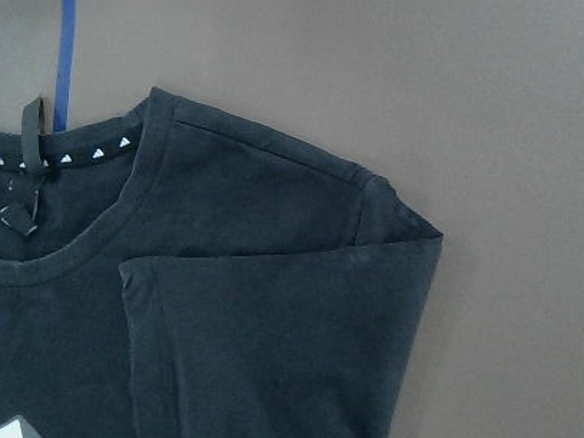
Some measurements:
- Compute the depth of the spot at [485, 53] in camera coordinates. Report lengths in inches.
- Relative to the camera, the spot at [485, 53] sits at a depth of 12.9 in.
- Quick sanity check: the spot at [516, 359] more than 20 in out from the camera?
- No
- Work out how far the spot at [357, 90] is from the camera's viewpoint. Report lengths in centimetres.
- From the viewpoint of this photo, the spot at [357, 90] is 35.1 cm away.
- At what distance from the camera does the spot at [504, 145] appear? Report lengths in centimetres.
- The range from the camera to the spot at [504, 145] is 31.9 cm.
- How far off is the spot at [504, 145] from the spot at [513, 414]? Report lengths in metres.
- Straight-line distance, the spot at [513, 414] to the spot at [504, 145]: 0.128 m.
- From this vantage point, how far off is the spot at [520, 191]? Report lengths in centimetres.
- The distance from the camera to the spot at [520, 191] is 31.4 cm.
